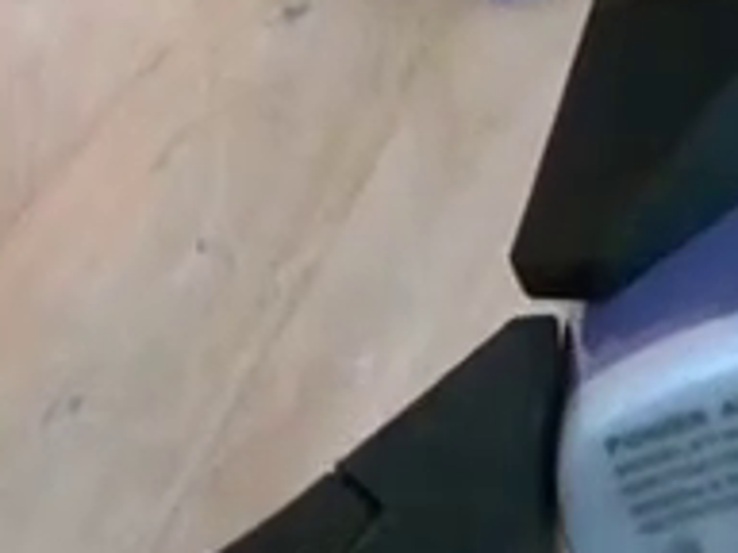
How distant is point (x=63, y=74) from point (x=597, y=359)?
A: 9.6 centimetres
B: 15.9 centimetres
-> B: 15.9 centimetres
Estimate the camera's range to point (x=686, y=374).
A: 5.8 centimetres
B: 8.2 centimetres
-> B: 8.2 centimetres
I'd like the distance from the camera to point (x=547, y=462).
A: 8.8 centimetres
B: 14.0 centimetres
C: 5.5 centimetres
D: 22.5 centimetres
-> A: 8.8 centimetres
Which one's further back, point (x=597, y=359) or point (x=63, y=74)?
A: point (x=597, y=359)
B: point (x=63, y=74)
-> B: point (x=63, y=74)
